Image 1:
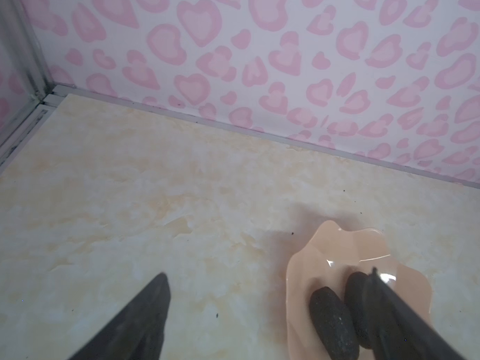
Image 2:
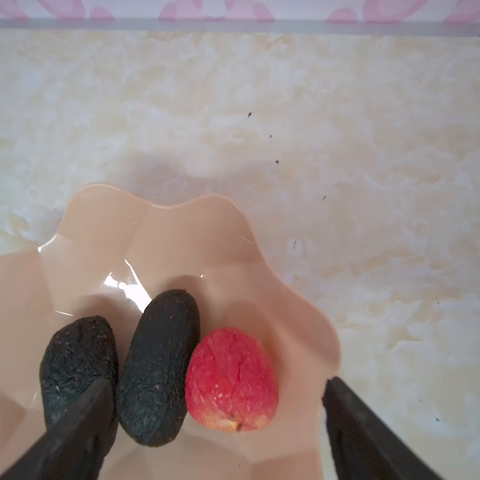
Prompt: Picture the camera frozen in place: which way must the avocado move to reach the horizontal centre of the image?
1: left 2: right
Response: 2

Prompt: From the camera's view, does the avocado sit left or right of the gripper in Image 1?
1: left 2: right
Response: 2

